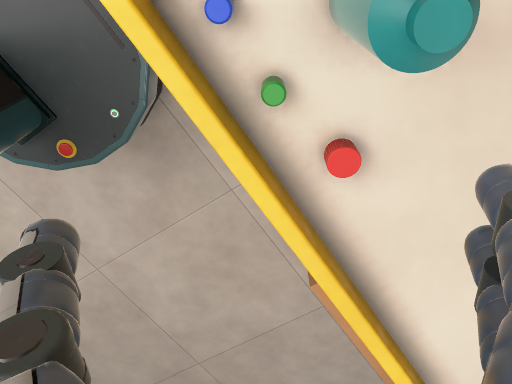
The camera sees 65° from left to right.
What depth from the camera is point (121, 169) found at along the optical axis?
1275 millimetres

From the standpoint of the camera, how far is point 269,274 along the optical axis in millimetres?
1469

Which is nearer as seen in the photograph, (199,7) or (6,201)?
(199,7)

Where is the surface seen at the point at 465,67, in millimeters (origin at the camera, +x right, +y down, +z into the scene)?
(183, -109, 353)

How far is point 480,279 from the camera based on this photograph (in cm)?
10.2

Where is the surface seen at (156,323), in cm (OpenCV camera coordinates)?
(-39.2, 51.8, 159.7)

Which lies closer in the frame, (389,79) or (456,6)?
(456,6)

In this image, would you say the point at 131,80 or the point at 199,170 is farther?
the point at 199,170

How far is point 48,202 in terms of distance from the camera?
1.34m

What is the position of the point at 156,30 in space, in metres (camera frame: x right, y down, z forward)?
(-0.075, -0.122, 0.305)

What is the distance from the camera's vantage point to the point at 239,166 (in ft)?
1.15

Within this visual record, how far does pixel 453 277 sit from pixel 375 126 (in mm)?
215

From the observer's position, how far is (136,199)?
1326 millimetres

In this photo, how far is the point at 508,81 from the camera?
35.9 centimetres

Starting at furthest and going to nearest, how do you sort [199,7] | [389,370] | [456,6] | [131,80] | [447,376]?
1. [131,80]
2. [447,376]
3. [389,370]
4. [199,7]
5. [456,6]

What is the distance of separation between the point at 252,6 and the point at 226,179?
96.4cm

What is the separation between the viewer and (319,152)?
1.293 feet

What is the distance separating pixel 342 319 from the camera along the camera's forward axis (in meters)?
1.09

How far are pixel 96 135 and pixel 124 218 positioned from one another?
1.519 ft

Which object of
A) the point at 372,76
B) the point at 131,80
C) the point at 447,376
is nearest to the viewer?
the point at 372,76

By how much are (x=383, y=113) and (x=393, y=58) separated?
6.62 inches

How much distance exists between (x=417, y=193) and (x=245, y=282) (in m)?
1.14

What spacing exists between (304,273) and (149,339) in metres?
0.70
